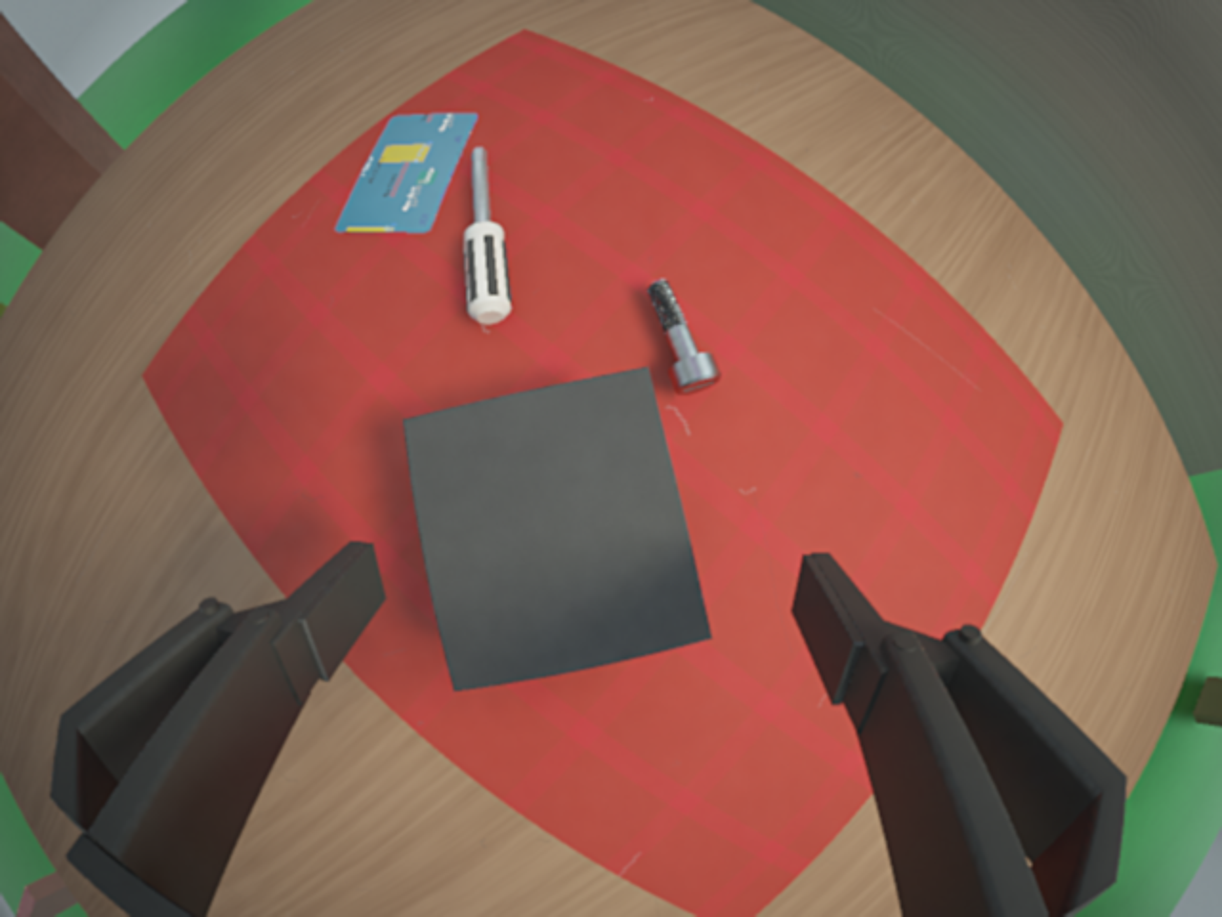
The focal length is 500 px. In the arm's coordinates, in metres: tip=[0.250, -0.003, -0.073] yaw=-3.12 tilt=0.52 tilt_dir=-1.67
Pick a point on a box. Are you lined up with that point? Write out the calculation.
Box: pixel (554, 532)
Spot straight below the gripper: (582, 579)
Gap right in the picture ≈ -0.008 m
Gap up in the picture ≈ 0.012 m
Picture right, in the arm's axes = (cos(yaw), sin(yaw)) = (cos(-3.12), sin(-3.12)) = (-1.000, -0.022)
Picture up, in the arm's axes = (-sin(yaw), cos(yaw)) = (0.022, -1.000)
Move = gap right × picture right + gap up × picture up = -0.008 × (-1.000, -0.022) + 0.012 × (0.022, -1.000) = (0.008, -0.012) m
New position = tip + move = (0.250, -0.003) + (0.008, -0.012) = (0.258, -0.015) m
Length of the move = √(0.008² + (-0.012)²) = 0.014 m
Lined up (within 0.02 m)? 0.014 < 0.02, so yes
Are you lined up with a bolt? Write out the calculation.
Bolt: pixel (682, 344)
Spot straight below the gripper: (582, 579)
Gap right in the picture ≈ 0.035 m
Gap up in the picture ≈ 0.083 m
Picture right, in the arm's axes = (cos(yaw), sin(yaw)) = (cos(-3.12), sin(-3.12)) = (-1.000, -0.022)
Picture up, in the arm's axes = (-sin(yaw), cos(yaw)) = (0.022, -1.000)
Move = gap right × picture right + gap up × picture up = 0.035 × (-1.000, -0.022) + 0.083 × (0.022, -1.000) = (-0.033, -0.084) m
New position = tip + move = (0.250, -0.003) + (-0.033, -0.084) = (0.217, -0.087) m
Length of the move = √((-0.033)² + (-0.084)²) = 0.090 m
Lined up (within 0.02 m)? 0.090 ≥ 0.02, so no
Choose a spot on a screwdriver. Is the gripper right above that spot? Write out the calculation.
Screwdriver: pixel (485, 255)
Spot straight below the gripper: (582, 579)
Gap right in the picture ≈ -0.043 m
Gap up in the picture ≈ 0.120 m
Picture right, in the arm's axes = (cos(yaw), sin(yaw)) = (cos(-3.12), sin(-3.12)) = (-1.000, -0.022)
Picture up, in the arm's axes = (-sin(yaw), cos(yaw)) = (0.022, -1.000)
Move = gap right × picture right + gap up × picture up = -0.043 × (-1.000, -0.022) + 0.120 × (0.022, -1.000) = (0.046, -0.119) m
New position = tip + move = (0.250, -0.003) + (0.046, -0.119) = (0.296, -0.122) m
Length of the move = √(0.046² + (-0.119)²) = 0.128 m
Lined up (within 0.02 m)? 0.128 ≥ 0.02, so no
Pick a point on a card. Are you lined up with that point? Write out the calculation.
Card: pixel (407, 174)
Spot straight below the gripper: (582, 579)
Gap right in the picture ≈ -0.097 m
Gap up in the picture ≈ 0.185 m
Picture right, in the arm's axes = (cos(yaw), sin(yaw)) = (cos(-3.12), sin(-3.12)) = (-1.000, -0.022)
Picture up, in the arm's axes = (-sin(yaw), cos(yaw)) = (0.022, -1.000)
Move = gap right × picture right + gap up × picture up = -0.097 × (-1.000, -0.022) + 0.185 × (0.022, -1.000) = (0.101, -0.183) m
New position = tip + move = (0.250, -0.003) + (0.101, -0.183) = (0.351, -0.186) m
Length of the move = √(0.101² + (-0.183)²) = 0.209 m
Lined up (within 0.02 m)? 0.209 ≥ 0.02, so no
